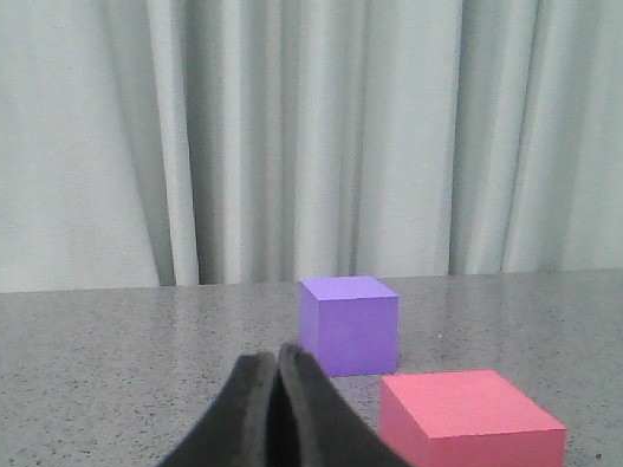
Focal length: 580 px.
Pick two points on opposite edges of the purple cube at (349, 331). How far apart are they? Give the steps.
Actual size ~ 7.8 cm
Edge pixels: (349, 277), (349, 375)
Apparent size = 375 - 277 = 98 px
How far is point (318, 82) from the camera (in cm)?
65.1
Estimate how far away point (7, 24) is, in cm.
59.0
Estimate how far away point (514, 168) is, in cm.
70.9
